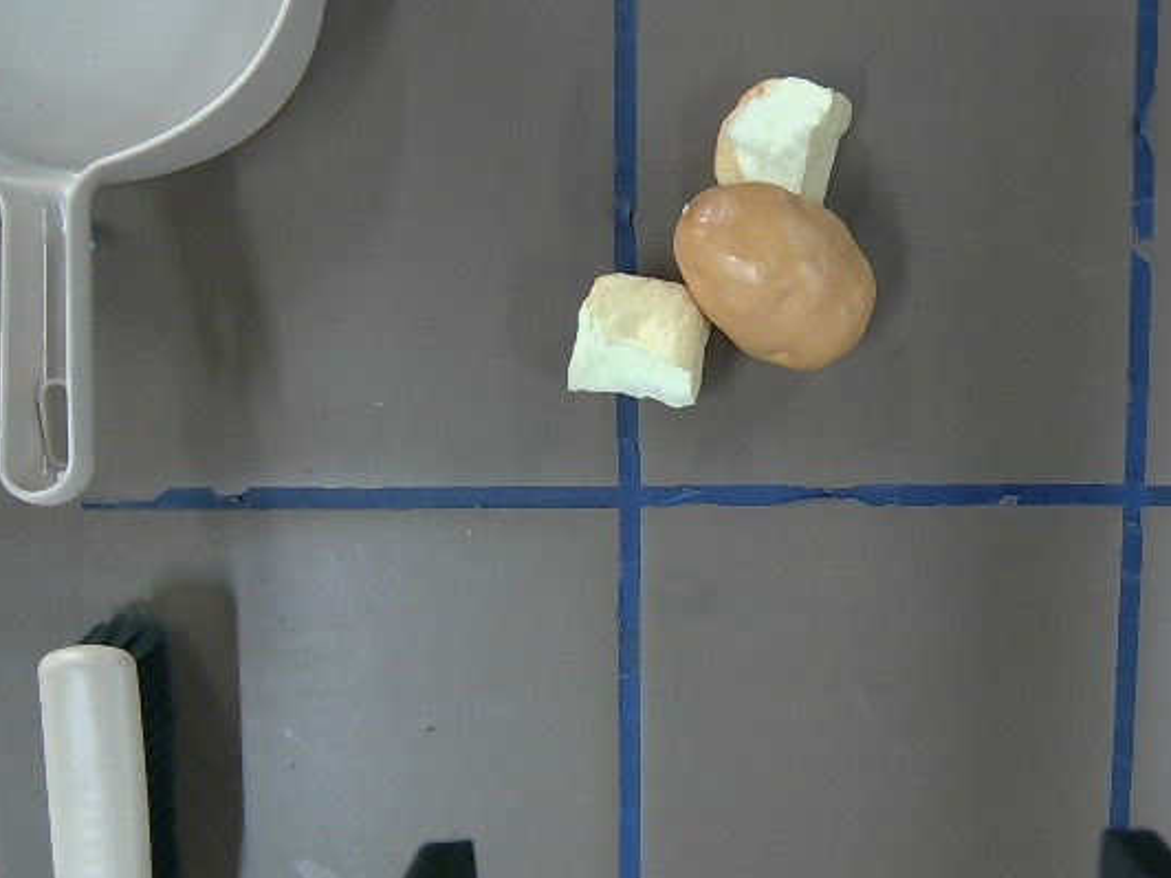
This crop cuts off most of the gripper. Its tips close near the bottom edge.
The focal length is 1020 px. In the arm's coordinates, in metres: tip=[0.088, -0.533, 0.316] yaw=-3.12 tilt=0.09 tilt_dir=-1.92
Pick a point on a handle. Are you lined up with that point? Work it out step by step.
Handle: pixel (47, 269)
Where the gripper would land: (710, 600)
Offset right in the image ≈ -0.261 m
Offset up in the image ≈ 0.146 m
Image right, in the arm's axes = (cos(yaw), sin(yaw)) = (cos(-3.12), sin(-3.12)) = (-1.000, -0.022)
Image up, in the arm's axes = (-sin(yaw), cos(yaw)) = (0.022, -1.000)
Move = offset right × image right + offset up × image up = -0.261 × (-1.000, -0.022) + 0.146 × (0.022, -1.000) = (0.264, -0.140) m
Target = tip + move = (0.088, -0.533) + (0.264, -0.140) = (0.352, -0.673) m
Distance to move = √(0.264² + (-0.140)²) = 0.299 m
Lined up (within 0.02 m)? 0.299 ≥ 0.02, so no
